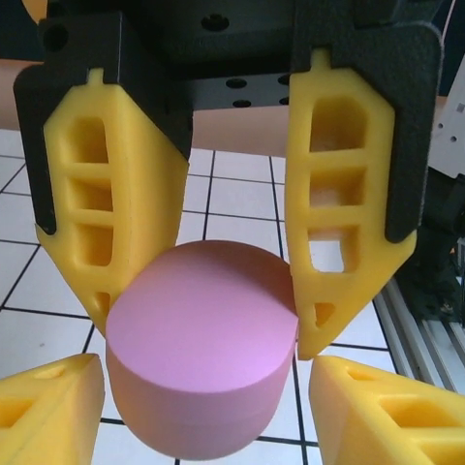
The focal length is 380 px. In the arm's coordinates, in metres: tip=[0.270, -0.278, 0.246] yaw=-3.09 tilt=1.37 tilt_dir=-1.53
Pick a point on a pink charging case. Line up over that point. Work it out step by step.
Pink charging case: pixel (202, 358)
Spot straight below the gripper: (206, 374)
Offset right in the picture ~ -0.003 m
Offset up in the picture ~ -0.011 m (measured parallel to the ground, though from here the point appears above the landing spot)
Picture right, in the arm's axes = (cos(yaw), sin(yaw)) = (cos(-3.09), sin(-3.09)) = (-0.999, -0.052)
Picture up, in the arm's axes = (-sin(yaw), cos(yaw)) = (0.052, -0.999)
Move = offset right * picture right + offset up * picture up = -0.003 * (-0.999, -0.052) + (-0.011) * (0.052, -0.999) = (0.002, 0.011) m
Target = tip + move = (0.270, -0.278) + (0.002, 0.011) = (0.272, -0.267) m
Length of the move = sqrt(0.002**2 + 0.011**2) = 0.011 m
Lined up before the move (within 0.02 m)? 0.011 < 0.02, so yes
